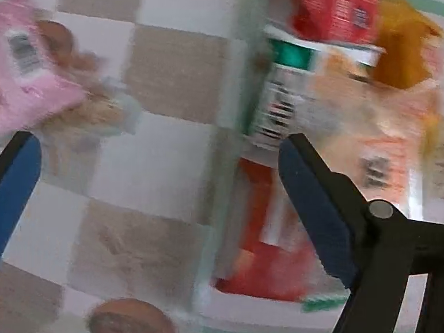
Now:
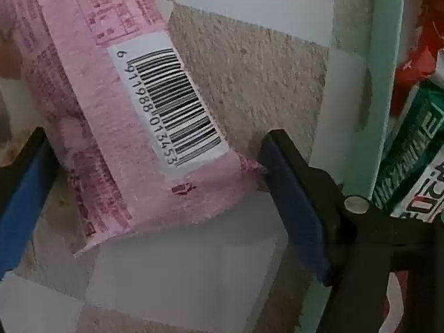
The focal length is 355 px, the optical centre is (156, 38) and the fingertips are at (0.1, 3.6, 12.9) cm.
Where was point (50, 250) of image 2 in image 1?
[69, 163]
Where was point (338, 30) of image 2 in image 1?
[235, 28]
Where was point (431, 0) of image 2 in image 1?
out of view
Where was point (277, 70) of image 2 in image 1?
[194, 54]
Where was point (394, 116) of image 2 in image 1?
[266, 69]
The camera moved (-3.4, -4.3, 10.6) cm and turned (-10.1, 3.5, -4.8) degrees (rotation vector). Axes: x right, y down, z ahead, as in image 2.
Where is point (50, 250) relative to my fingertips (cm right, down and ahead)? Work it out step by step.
Same point in image 1: (69, 163)
Lens distortion: too large to triangulate
Estimated depth ~ 11.2 cm
Right of the camera ~ -4.0 cm
Down from the camera ~ 7.9 cm
From the fingertips = (right, down, depth) - fingertips = (-4.0, 7.9, 11.2) - (0.1, 3.6, 12.9) = (-4.1, 4.3, -1.7) cm
If I closed now, would that point be between the fingertips? no
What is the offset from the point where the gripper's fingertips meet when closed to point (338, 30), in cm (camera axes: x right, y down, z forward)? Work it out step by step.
Same point in image 1: (235, 28)
Lens distortion: too large to triangulate
Estimated depth ~ 13.6 cm
Right of the camera ~ 7.7 cm
Down from the camera ~ -0.4 cm
From the fingertips = (right, down, depth) - fingertips = (7.7, -0.4, 13.6) - (0.1, 3.6, 12.9) = (7.6, -4.0, 0.7) cm
If I closed now, would that point be between the fingertips? no
